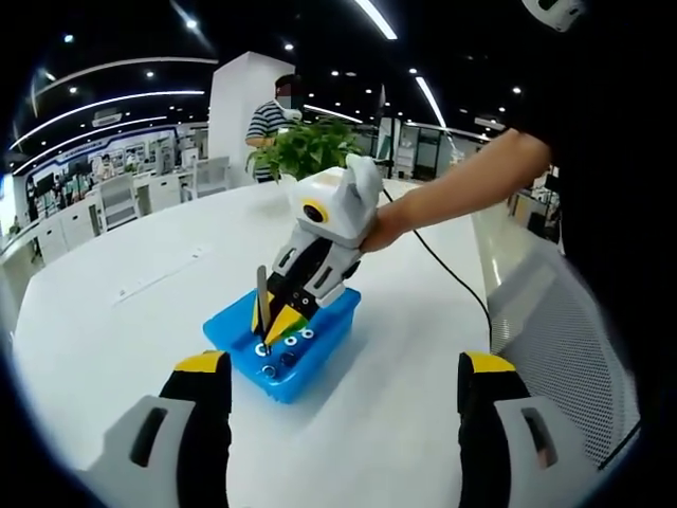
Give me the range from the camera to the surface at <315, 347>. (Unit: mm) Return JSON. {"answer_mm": 208}
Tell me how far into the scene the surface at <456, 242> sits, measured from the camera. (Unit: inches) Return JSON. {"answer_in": 24.7}
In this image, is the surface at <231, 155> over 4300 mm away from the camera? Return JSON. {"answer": false}
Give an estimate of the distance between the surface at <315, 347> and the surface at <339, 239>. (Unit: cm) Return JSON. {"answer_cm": 11.0}
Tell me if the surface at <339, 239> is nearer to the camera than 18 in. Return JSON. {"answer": true}
